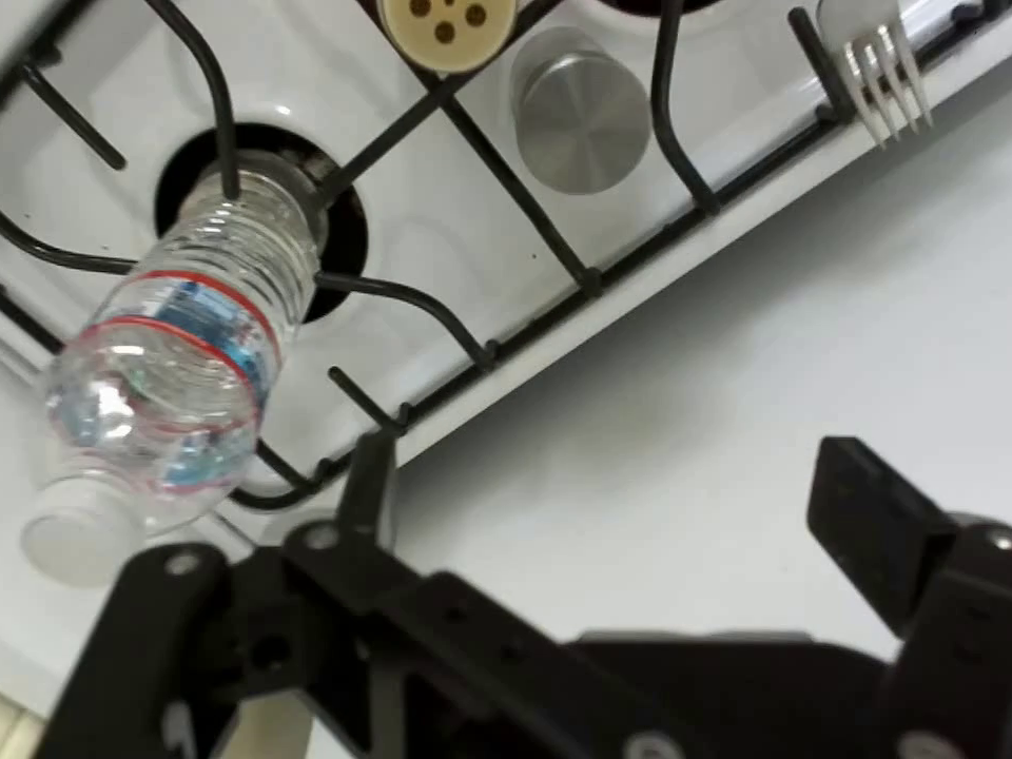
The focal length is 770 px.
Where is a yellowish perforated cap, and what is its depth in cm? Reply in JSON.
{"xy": [447, 33], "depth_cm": 23.0}
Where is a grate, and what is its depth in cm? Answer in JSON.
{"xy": [35, 56], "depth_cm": 30.1}
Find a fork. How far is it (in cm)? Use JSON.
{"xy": [874, 49], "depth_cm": 28.4}
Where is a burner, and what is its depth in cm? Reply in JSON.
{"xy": [260, 138], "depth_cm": 35.2}
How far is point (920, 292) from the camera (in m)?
0.33
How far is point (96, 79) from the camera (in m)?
0.33
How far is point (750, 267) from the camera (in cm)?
39.2
